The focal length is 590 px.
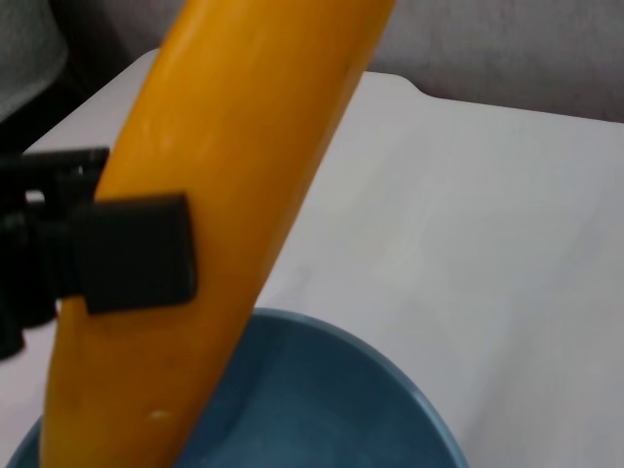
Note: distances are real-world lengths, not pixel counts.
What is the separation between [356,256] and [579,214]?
0.134 m

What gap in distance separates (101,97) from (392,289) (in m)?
0.483

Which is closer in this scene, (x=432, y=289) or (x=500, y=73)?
(x=432, y=289)

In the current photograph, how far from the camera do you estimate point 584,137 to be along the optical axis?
0.386m

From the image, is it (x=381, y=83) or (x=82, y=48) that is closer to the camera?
(x=381, y=83)

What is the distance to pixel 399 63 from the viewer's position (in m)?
0.516

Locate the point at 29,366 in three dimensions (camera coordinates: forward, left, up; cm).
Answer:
(41.1, 19.9, -9.0)

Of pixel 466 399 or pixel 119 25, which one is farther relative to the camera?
pixel 119 25

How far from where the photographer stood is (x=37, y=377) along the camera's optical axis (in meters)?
0.401

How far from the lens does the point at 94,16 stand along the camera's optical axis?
775 millimetres

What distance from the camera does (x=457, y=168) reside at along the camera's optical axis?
0.405 meters

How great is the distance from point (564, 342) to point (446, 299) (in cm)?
6.5

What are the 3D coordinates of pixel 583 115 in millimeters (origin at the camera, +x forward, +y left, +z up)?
(443, -197, 89)

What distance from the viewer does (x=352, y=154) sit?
1.494ft

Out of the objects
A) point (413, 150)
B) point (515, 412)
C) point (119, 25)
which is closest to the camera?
point (515, 412)

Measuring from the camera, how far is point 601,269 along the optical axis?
31.5 cm

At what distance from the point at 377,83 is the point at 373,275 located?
0.709 feet

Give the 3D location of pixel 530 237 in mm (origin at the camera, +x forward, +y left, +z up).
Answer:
(345, -123, -1)

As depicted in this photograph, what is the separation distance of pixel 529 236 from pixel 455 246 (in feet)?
0.138

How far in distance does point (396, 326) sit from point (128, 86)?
49.1 cm

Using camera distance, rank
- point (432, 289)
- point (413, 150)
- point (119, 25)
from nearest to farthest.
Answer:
point (432, 289) < point (413, 150) < point (119, 25)

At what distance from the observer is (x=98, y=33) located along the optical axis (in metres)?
0.806

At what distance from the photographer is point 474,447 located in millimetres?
273
